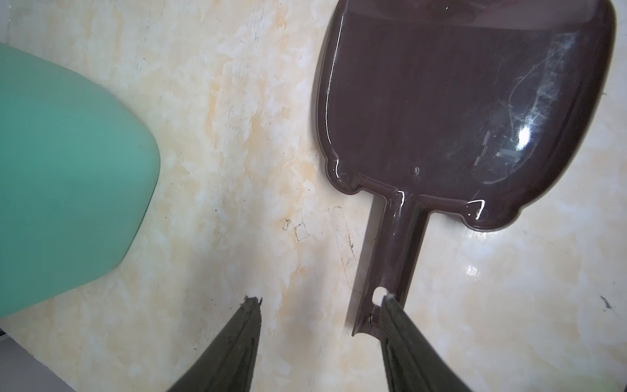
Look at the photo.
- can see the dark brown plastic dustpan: Y
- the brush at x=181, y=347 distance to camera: can't see any brush
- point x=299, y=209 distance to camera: 19 centimetres
